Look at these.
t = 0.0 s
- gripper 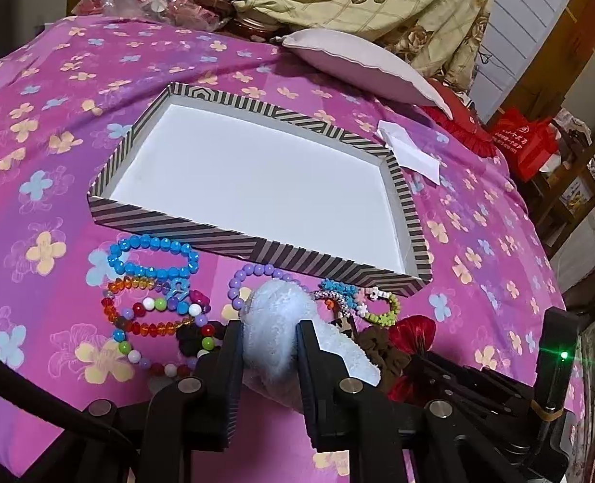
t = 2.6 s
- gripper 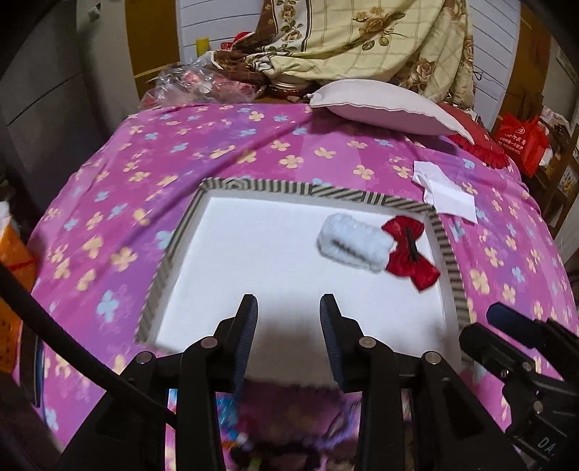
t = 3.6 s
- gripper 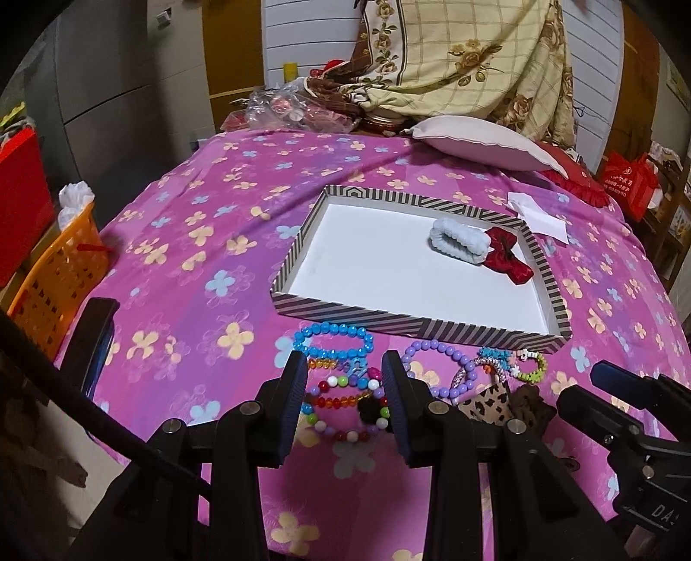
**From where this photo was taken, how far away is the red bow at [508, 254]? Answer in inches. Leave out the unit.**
12.7

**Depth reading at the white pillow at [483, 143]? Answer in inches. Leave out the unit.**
18.5

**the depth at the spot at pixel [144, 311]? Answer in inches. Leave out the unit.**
10.7

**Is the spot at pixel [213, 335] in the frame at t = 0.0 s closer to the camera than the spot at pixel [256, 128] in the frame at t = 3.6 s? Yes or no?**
Yes.

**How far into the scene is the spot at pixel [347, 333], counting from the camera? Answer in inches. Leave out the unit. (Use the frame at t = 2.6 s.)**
3.4

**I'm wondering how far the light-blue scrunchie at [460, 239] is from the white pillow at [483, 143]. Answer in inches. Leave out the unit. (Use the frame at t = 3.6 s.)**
13.6

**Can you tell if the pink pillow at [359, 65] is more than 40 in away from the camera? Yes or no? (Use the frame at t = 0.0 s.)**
No.

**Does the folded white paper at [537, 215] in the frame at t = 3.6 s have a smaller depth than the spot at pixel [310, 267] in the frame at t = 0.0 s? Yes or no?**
No.

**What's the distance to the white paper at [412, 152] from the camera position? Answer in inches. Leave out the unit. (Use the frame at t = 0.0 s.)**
19.5

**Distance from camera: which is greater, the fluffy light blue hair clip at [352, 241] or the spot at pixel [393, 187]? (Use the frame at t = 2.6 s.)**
spot at pixel [393, 187]

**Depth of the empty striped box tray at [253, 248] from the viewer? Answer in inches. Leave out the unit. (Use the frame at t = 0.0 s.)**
9.4

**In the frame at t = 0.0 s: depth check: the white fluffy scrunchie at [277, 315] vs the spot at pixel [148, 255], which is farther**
spot at pixel [148, 255]

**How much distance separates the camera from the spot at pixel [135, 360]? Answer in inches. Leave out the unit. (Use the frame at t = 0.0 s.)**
6.7

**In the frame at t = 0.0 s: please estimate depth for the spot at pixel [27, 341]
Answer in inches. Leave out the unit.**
5.5

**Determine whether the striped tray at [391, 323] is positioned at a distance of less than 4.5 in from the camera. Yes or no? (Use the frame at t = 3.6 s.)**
No.

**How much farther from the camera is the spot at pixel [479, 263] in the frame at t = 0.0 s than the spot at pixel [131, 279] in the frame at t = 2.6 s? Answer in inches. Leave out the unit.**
7.4

